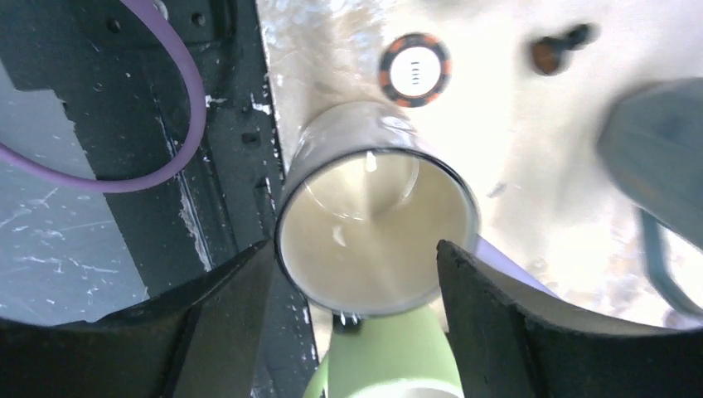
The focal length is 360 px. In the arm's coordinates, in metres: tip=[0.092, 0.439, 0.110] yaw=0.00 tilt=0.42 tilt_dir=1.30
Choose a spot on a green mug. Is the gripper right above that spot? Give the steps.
Green mug: pixel (389, 361)
Spot straight below the gripper: (337, 186)
Error right in the image ≈ 0.021 m
Error up in the image ≈ -0.072 m
Image right, in the arm's axes = (cos(yaw), sin(yaw)) = (cos(0.00), sin(0.00)) = (1.000, 0.000)
Image up, in the arm's axes = (-sin(yaw), cos(yaw)) = (0.000, 1.000)
Move = error right * image right + error up * image up = 0.021 * (1.000, 0.000) + (-0.072) * (0.000, 1.000) = (0.021, -0.072) m
New position = tip + move = (0.092, 0.439) + (0.021, -0.072) = (0.113, 0.367) m
Length of the move = sqrt(0.021^2 + (-0.072)^2) = 0.075 m
Lined up (within 0.02 m)? 0.075 >= 0.02, so no
